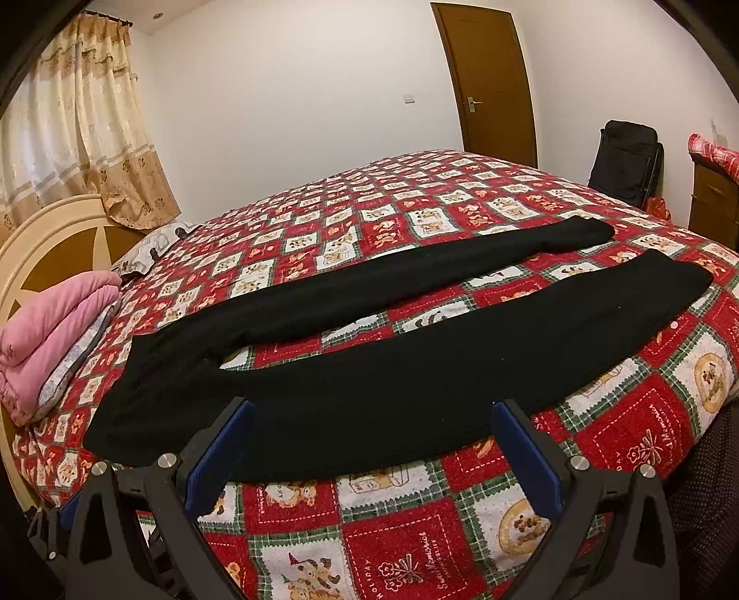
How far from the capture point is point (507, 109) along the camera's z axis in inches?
76.35

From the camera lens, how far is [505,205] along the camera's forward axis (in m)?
0.547

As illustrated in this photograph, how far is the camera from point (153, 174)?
1.279 m

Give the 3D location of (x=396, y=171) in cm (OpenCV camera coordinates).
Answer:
(9.9, -62.8, 110.5)

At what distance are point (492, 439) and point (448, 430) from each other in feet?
0.113

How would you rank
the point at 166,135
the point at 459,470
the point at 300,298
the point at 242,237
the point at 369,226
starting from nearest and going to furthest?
1. the point at 459,470
2. the point at 300,298
3. the point at 369,226
4. the point at 242,237
5. the point at 166,135

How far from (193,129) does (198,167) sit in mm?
337

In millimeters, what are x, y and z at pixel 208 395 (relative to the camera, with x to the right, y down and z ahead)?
(-185, 88, 272)

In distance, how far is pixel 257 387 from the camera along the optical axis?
0.272m

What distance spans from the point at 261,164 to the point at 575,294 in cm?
225.2

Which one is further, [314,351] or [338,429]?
[314,351]

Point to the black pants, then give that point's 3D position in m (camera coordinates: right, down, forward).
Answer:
[370, 369], at (-0.003, 0.049, 0.259)

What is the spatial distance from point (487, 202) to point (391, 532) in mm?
634

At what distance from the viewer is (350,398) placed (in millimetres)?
241

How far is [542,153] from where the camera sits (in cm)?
219.9

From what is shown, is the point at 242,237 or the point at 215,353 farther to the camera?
the point at 242,237

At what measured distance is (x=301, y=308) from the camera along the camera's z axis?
0.364 m

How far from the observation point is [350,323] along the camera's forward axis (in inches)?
13.47
